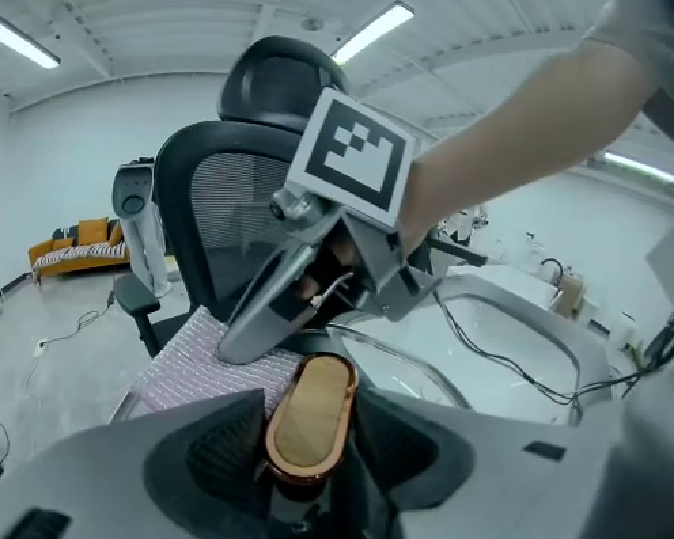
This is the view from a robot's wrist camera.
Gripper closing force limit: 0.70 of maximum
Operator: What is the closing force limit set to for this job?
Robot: The closing force limit is set to 0.70 of maximum.
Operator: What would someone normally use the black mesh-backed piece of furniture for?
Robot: It is normally used for sitting on, for example while working at a desk.
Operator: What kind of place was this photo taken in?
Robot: It looks like a large indoor room with white walls and a high white ceiling, perhaps a lab or workshop.
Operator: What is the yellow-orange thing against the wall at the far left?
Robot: It is a sofa with cushions on it.
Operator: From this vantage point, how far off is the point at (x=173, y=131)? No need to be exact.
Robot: 2066 millimeters
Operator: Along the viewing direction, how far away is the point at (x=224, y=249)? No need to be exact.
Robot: 302 millimeters
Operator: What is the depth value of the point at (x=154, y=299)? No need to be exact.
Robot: 381 millimeters
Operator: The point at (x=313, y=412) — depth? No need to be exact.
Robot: 81 millimeters
